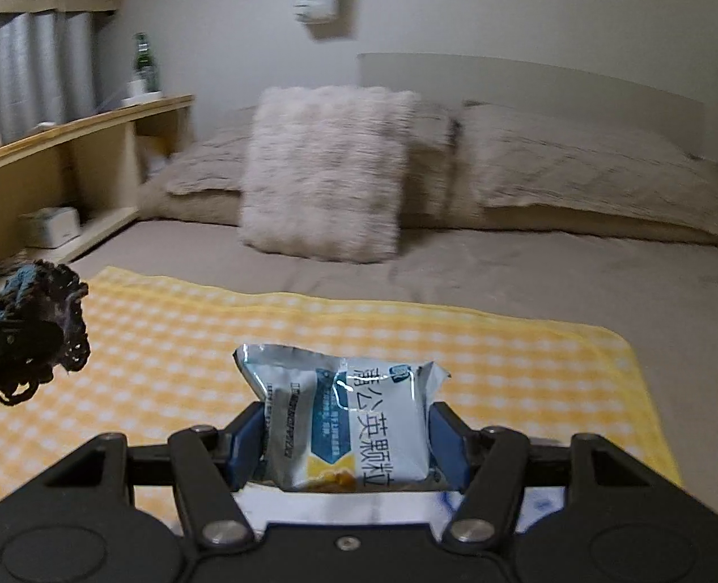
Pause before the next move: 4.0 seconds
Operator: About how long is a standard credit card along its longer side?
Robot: About 8.6 centimetres
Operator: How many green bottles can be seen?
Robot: One
Operator: Between the spot at pixel column 156, row 413 and the foil packet @ column 349, row 423, how far is it (cm)?
Robot: 42.3 cm
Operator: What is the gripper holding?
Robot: A shiny packet with Chinese writing
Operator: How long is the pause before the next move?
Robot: The pause is 4.0 seconds.
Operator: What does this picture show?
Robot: A gripper is in front of a bed with pillows and a yellow and white checked cloth spread on it.
